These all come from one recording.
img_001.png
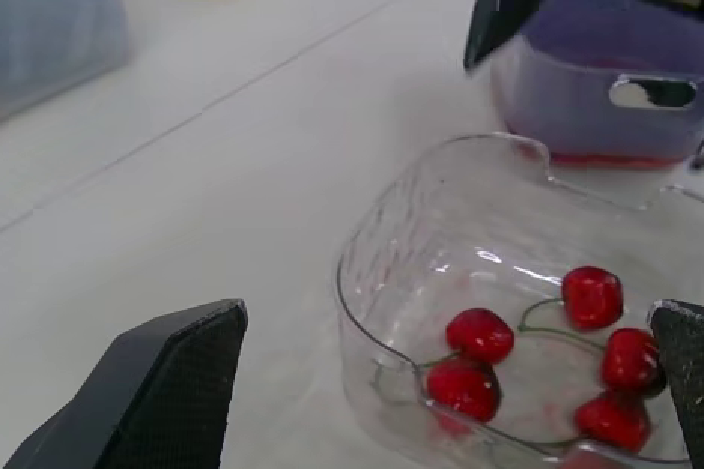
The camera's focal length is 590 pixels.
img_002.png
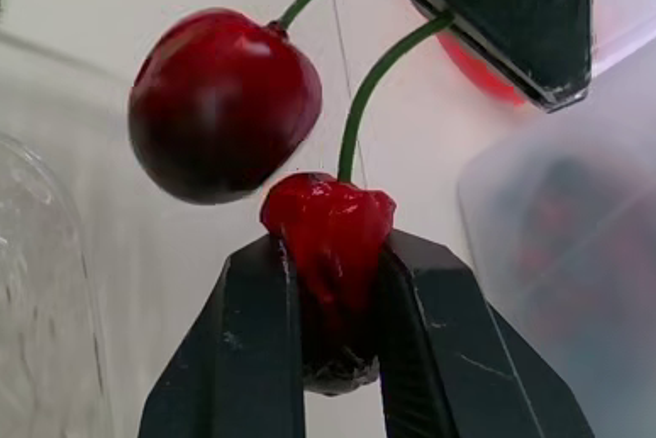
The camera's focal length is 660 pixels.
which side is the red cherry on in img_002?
Left
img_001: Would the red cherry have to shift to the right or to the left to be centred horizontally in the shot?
Left
